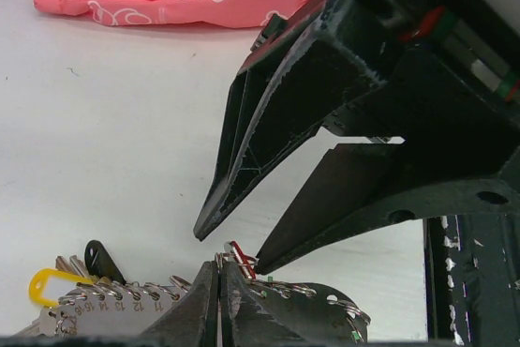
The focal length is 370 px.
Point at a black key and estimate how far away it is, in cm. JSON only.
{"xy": [103, 262], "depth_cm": 23.0}
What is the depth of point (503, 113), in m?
0.089
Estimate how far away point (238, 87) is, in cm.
16.7
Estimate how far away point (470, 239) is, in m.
0.246
